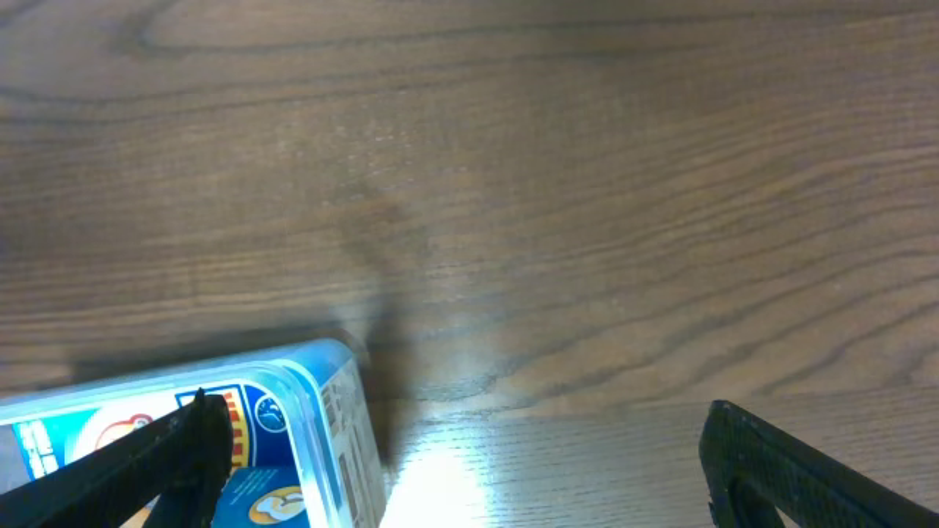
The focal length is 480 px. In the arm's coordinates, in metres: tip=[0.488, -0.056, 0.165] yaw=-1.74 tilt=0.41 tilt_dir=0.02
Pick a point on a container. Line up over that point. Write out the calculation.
Container: pixel (288, 387)
Going straight down, the gripper lands at: (492, 317)
Error right in the picture ≈ -0.077 m
Error up in the picture ≈ -0.016 m
Picture right, in the arm's axes = (cos(yaw), sin(yaw)) = (cos(-1.74), sin(-1.74)) = (-0.168, -0.986)
Picture up, in the arm's axes = (-sin(yaw), cos(yaw)) = (0.986, -0.168)
Move = error right × picture right + error up × picture up = -0.077 × (-0.168, -0.986) + (-0.016) × (0.986, -0.168) = (-0.003, 0.079) m
New position = tip + move = (0.488, -0.056) + (-0.003, 0.079) = (0.485, 0.023) m
Length of the move = √((-0.003)² + 0.079²) = 0.079 m
Lined up already (within 0.02 m)? 0.079 ≥ 0.02, so no
